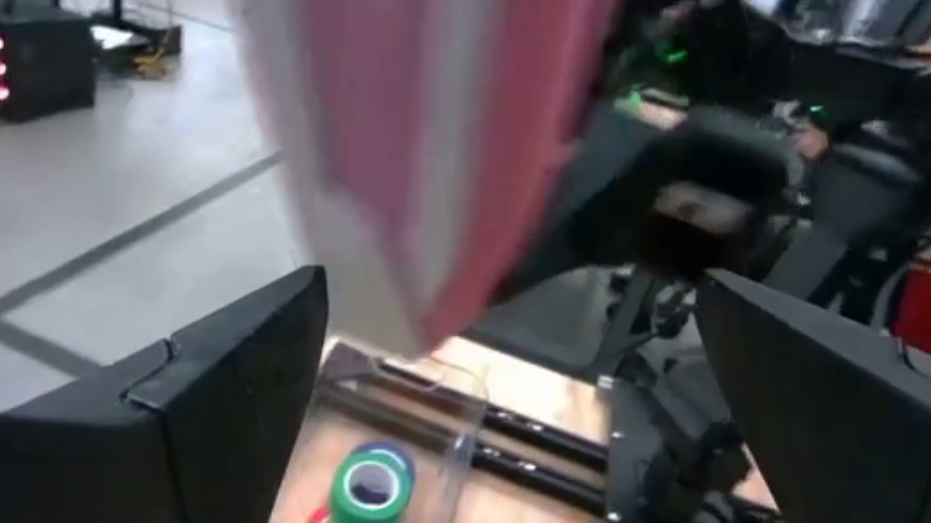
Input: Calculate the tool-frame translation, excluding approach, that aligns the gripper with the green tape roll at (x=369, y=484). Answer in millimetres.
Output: 88 to the left, 325 down
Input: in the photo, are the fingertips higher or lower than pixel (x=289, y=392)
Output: higher
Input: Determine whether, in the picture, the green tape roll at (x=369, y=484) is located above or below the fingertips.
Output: below
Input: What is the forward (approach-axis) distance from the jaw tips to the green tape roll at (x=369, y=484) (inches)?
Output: 10.8
